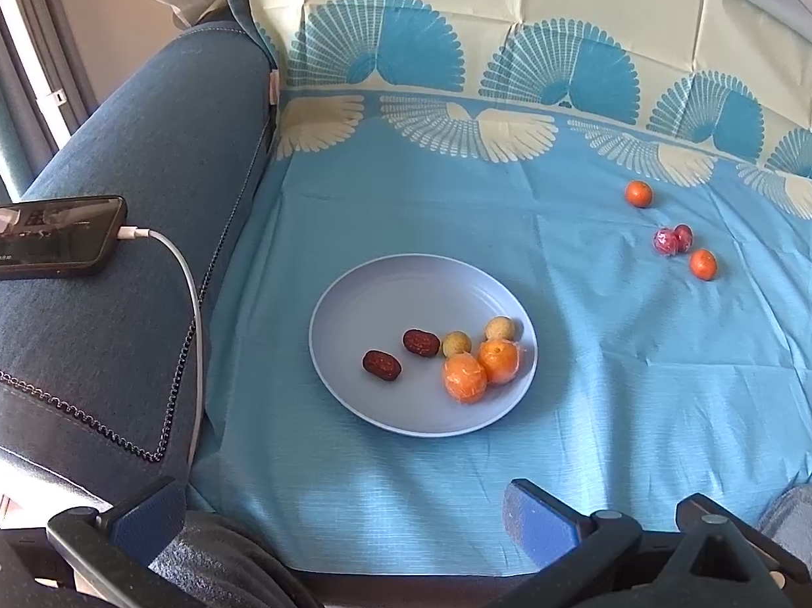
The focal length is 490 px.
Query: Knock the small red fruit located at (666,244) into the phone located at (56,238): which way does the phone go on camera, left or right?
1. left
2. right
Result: 1
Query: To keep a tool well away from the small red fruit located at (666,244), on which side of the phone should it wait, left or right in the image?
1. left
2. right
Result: 1
